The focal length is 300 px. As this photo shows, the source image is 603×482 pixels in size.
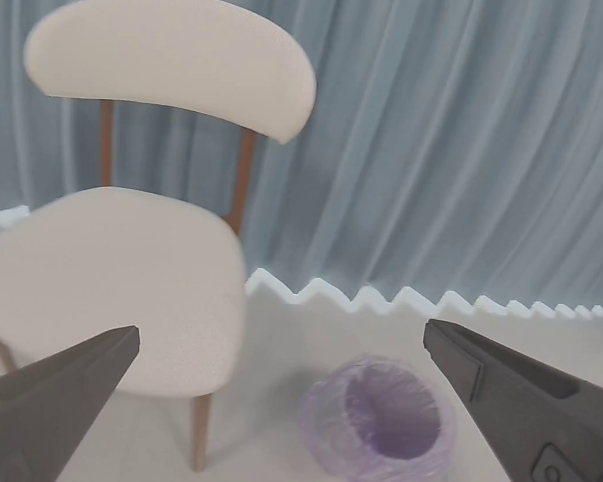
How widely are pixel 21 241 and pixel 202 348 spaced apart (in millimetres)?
326

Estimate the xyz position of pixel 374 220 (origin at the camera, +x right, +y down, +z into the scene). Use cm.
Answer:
(22.1, -5.8, 90.5)

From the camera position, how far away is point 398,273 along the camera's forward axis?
1.060m

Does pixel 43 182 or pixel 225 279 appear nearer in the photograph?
pixel 225 279

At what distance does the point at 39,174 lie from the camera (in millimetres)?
736

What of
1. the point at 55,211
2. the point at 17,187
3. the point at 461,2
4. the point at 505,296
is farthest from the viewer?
the point at 505,296

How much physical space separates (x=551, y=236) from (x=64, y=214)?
154.5cm

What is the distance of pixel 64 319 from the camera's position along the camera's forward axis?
304 mm

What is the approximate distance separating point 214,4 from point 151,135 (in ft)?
1.440

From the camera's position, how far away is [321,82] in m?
0.682

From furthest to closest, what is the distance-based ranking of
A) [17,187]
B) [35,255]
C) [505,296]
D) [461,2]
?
[505,296] > [17,187] > [461,2] > [35,255]

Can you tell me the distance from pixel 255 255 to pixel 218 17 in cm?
70.4

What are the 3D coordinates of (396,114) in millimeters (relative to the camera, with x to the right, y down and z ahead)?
(259, -326, 733)

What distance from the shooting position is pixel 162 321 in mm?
359

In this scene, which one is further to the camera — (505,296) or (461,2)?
(505,296)

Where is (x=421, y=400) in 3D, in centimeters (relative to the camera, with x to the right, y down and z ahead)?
(25.0, 33.9, 59.0)

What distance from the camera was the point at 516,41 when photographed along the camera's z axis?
56.5 cm

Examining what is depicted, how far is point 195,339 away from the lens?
35.8cm

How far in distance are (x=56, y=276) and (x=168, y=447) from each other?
0.468 metres

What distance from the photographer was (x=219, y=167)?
2.451 ft

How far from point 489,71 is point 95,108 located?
1.031 meters

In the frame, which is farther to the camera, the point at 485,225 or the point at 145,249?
the point at 485,225

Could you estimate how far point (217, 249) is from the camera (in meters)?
0.491
